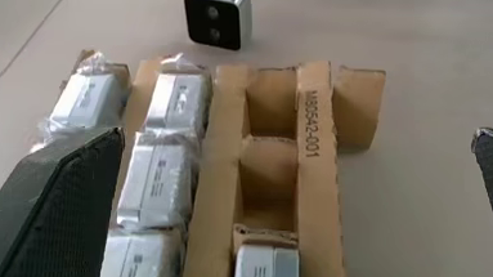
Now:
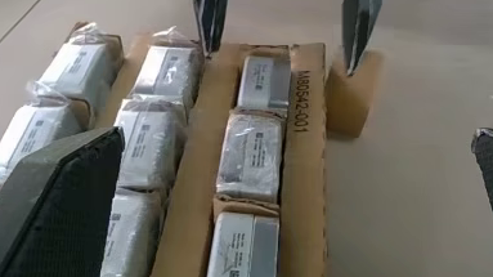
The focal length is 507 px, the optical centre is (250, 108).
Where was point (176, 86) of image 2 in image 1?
[188, 117]
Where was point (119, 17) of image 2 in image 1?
[123, 36]
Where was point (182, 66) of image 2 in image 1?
[191, 95]
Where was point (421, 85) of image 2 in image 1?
[428, 96]
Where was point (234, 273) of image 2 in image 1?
out of view
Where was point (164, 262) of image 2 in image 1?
out of view
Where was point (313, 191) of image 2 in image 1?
[329, 219]
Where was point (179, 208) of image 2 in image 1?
[199, 242]
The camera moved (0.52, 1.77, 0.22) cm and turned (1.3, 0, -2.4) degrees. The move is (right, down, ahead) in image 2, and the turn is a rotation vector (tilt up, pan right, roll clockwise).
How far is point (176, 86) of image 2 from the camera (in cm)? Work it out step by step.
In image 1: (188, 117)
Lens distortion: small
Without the rotation = (188, 117) rotated by (-1.3, 0, 2.4) degrees = (187, 126)
Shift in y = 126 − 86 = 40 px
Pixels from centre = 126 − 108 = 18 px
Depth = (focal length × move down − pixels from centre × move ahead) / shift = (507 × 1.77 − 18 × 0.22) / 40 = (897.39 − 3.96) / 40 = 893.43 / 40 = 22.3 cm
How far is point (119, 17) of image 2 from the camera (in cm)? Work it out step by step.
In image 1: (123, 36)
Lens distortion: small
Without the rotation = (123, 36) rotated by (-1.3, 0, 2.4) degrees = (126, 42)
Shift in y = 42 − 17 = 25 px
Pixels from centre = 42 − 108 = -66 px
Depth = (focal length × move down − pixels from centre × move ahead) / shift = (507 × 1.77 − (-66) × 0.22) / 25 = (897.39 − (-14.52)) / 25 = 911.91 / 25 = 36.5 cm
